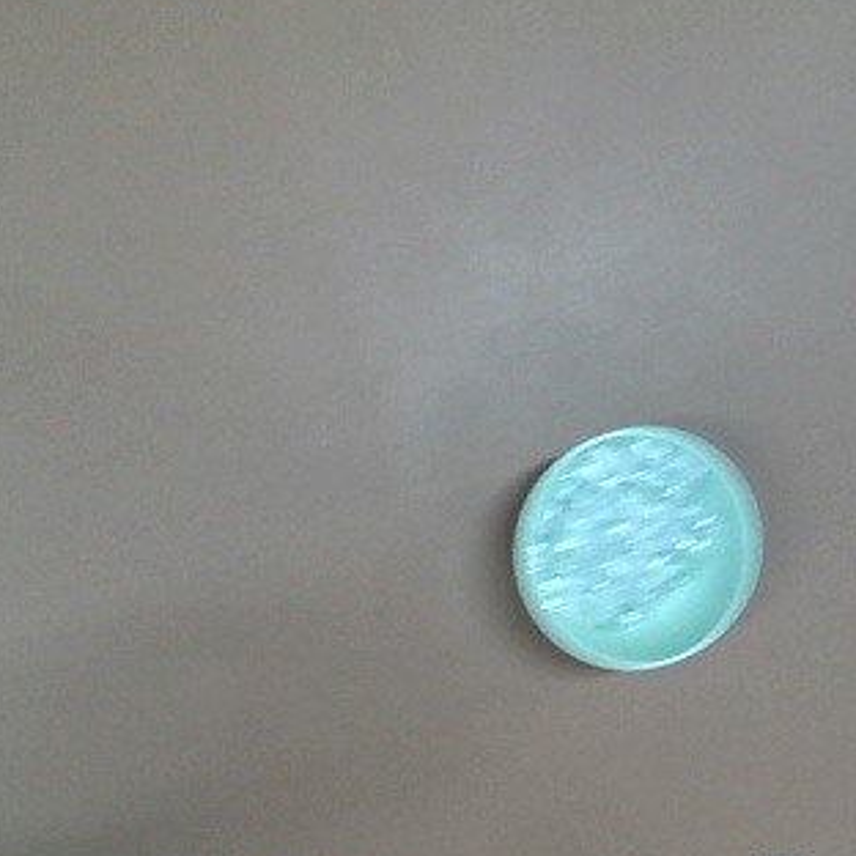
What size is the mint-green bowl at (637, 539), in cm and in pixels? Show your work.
Real span ≈ 14.2 cm
Opposite edges: (527, 603), (751, 492)
Span in the image = √((751 - 527)² + (603 - 492)²) = 250 px
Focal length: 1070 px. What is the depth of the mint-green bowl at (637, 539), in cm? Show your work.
Depth = focal length × real span / span in the image = 1070 × 14.2 / 250 = 60.8 cm
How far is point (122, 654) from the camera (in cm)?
61.3
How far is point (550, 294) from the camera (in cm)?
63.5
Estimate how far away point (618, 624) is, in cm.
62.5
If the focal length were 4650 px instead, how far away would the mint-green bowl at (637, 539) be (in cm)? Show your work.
Depth = focal length × real span / span in the image = 4650 × 14.2 / 250 = 264.1 cm
